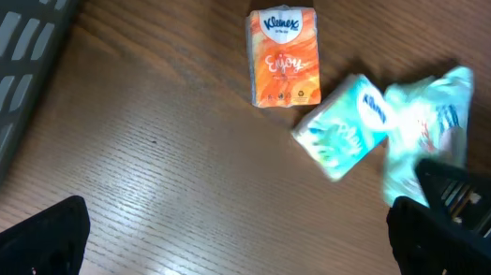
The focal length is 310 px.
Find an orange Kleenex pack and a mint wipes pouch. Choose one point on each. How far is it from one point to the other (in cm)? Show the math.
Orange Kleenex pack: pixel (280, 26), depth ≈ 22.9 cm
Mint wipes pouch: pixel (338, 133), depth ≈ 23.9 cm
Gap in the image plane ≈ 9.4 cm
Depth gap = 23.9 - 22.9 = 1.0 cm
Total distance = √(gap in the image plane² + depth gap²) = √(9.4² + 1.0²) = 9.5 cm
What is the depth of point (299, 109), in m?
0.27
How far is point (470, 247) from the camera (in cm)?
6.2
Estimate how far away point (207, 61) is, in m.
0.26
